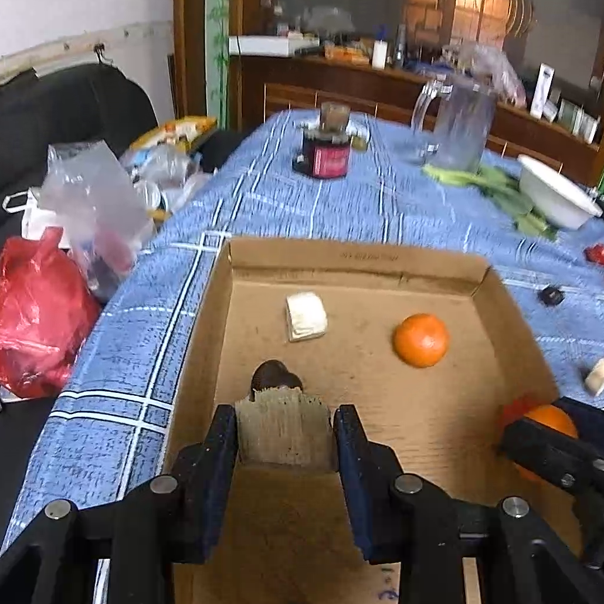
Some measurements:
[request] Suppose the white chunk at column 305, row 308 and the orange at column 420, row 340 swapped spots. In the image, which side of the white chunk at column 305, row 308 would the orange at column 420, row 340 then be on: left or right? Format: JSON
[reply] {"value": "left"}
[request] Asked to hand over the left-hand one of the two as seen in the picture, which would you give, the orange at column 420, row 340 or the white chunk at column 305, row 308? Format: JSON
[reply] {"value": "the white chunk"}
